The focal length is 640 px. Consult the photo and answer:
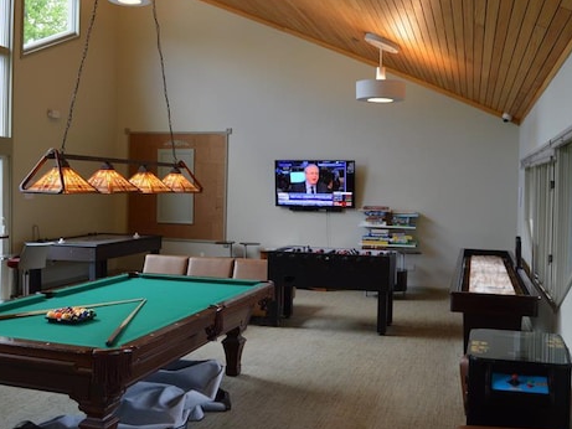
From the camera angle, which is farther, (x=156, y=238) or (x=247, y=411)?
(x=156, y=238)

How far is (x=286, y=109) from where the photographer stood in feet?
33.3

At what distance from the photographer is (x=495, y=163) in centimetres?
939

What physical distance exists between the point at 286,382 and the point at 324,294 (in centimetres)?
425

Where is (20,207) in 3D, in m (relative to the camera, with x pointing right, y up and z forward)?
(-3.64, 0.09, 8.60)

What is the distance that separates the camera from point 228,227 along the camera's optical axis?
413 inches

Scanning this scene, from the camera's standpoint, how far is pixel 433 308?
8.30m

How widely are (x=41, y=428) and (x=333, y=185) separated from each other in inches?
265

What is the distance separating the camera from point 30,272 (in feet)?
26.9

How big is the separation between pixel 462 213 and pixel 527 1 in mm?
6079

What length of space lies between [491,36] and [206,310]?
2985 mm

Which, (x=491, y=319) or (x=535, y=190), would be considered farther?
(x=535, y=190)

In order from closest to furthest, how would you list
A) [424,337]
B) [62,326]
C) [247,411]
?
[62,326] < [247,411] < [424,337]

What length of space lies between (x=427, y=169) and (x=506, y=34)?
5.04m

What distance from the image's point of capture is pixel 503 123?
934 cm

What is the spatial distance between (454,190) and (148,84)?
5373 millimetres

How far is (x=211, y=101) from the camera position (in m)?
10.5

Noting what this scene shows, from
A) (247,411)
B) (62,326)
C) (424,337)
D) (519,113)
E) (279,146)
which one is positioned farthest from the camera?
(279,146)

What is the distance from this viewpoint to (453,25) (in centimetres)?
493

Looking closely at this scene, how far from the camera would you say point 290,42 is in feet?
33.0

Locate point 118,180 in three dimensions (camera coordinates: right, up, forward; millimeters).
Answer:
(-1198, 244, 4508)

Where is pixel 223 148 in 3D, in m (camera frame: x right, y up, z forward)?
(-1.03, 1.10, 10.45)
